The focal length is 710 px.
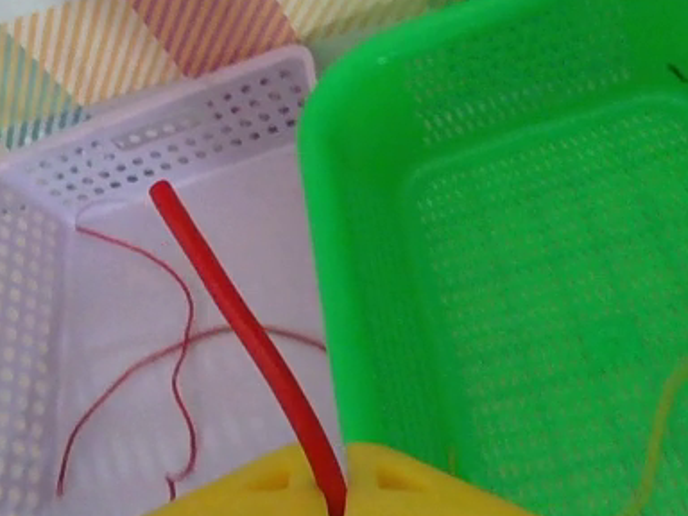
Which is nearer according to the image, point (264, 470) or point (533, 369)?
point (264, 470)

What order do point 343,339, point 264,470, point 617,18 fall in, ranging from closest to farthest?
point 264,470, point 343,339, point 617,18

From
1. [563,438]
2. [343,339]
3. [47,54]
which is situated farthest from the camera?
[47,54]

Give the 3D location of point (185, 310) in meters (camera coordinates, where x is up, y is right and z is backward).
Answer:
(-0.037, -0.111, -0.492)

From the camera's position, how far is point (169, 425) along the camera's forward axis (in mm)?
458

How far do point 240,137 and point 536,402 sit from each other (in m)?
0.275

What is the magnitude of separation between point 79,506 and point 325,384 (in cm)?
17.9

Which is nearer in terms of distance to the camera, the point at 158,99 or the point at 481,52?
the point at 481,52

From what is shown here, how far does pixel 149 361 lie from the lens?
48.4 centimetres

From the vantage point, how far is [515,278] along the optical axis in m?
0.423

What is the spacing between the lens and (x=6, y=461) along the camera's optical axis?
0.433 metres

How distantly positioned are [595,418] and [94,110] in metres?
0.397

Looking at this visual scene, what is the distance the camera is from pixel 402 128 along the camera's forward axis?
17.46 inches

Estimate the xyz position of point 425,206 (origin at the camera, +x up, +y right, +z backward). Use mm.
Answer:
(34, 53, -463)

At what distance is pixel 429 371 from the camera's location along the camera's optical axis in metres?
0.404

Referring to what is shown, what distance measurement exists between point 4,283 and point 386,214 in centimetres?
26.6

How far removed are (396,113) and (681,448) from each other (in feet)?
0.791

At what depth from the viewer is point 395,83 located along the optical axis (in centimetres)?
42.1

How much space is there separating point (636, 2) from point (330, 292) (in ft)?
0.795

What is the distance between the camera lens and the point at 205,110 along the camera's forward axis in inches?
19.14

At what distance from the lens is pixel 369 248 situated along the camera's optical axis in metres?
0.398

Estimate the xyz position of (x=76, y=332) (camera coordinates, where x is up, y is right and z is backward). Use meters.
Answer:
(-0.054, -0.197, -0.514)

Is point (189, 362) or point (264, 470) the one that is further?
point (189, 362)
